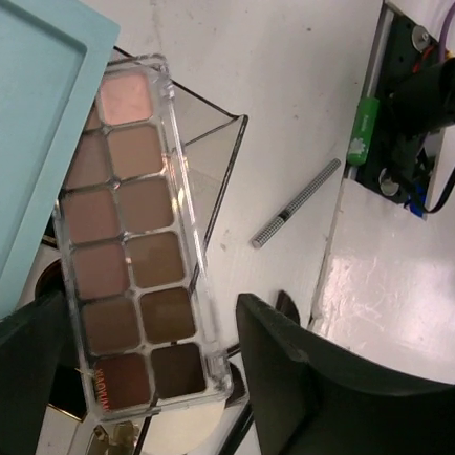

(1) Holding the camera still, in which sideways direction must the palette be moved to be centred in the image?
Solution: right
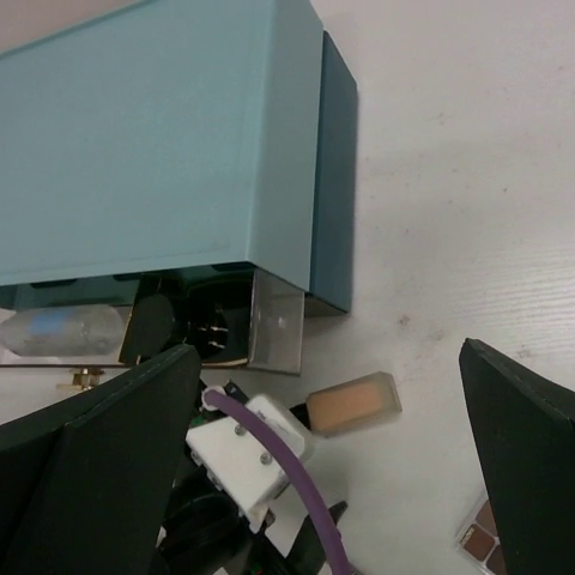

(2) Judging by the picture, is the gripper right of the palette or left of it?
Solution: left
